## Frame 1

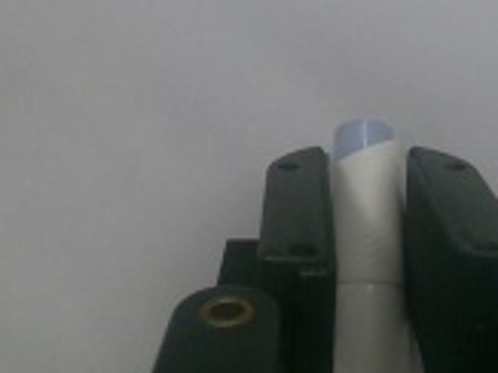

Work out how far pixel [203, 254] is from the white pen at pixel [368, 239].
approximately 1.4 inches
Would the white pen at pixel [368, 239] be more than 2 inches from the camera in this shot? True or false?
true
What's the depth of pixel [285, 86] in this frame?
approximately 5.0 inches
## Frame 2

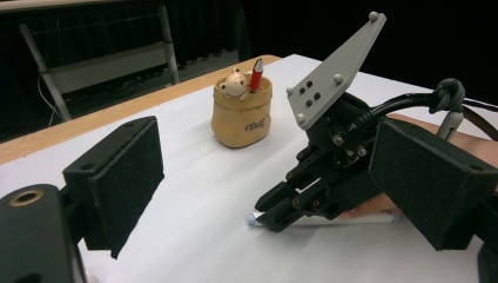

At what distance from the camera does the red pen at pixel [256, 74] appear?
approximately 11.1 inches
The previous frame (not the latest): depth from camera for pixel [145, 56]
approximately 5.2 inches
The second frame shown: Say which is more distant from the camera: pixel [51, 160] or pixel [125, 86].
pixel [125, 86]
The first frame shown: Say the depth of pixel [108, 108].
approximately 5.0 inches
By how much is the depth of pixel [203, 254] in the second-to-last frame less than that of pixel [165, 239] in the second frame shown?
4.9 inches
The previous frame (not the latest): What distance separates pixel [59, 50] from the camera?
approximately 5.3 inches
